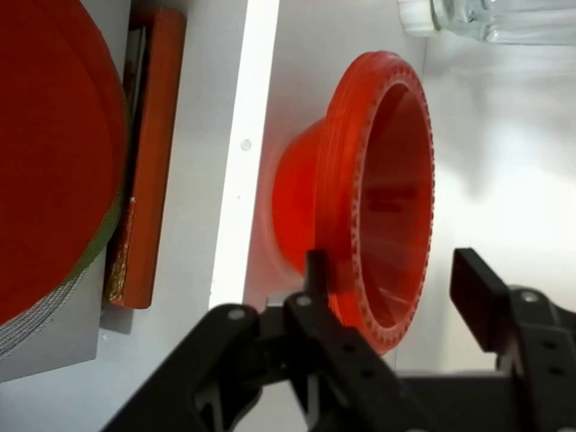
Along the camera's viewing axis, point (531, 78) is 0.418 meters out.
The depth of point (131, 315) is 0.668 meters.
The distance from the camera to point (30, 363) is 0.535 meters.
